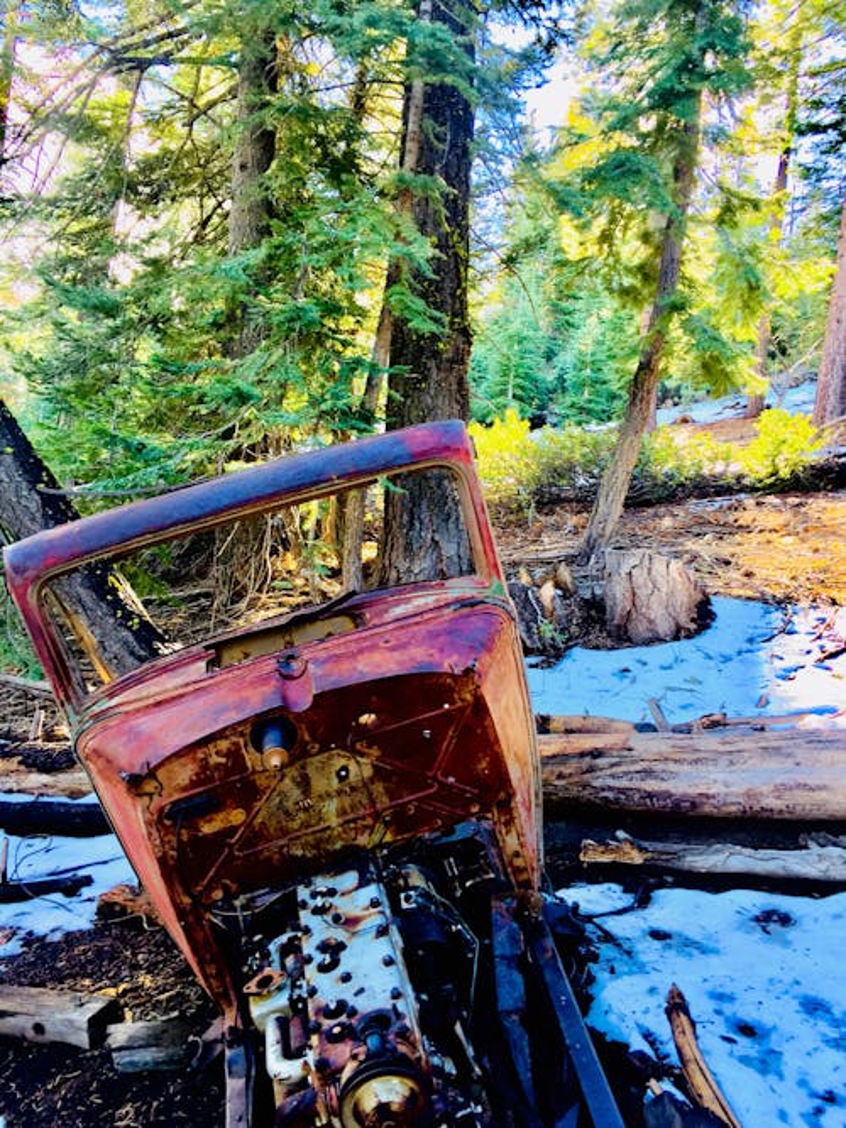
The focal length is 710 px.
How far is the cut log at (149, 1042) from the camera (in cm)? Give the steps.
Endpoints: (105, 1046), (193, 1040)
Physical size ≈ 33.6 cm
Size in the image = √((193 - 105)² + (1046 - 1040)²) = 88 px
Depth = focal length × physical size / size in the image = 710 × 33.6 / 88 = 271.1 cm
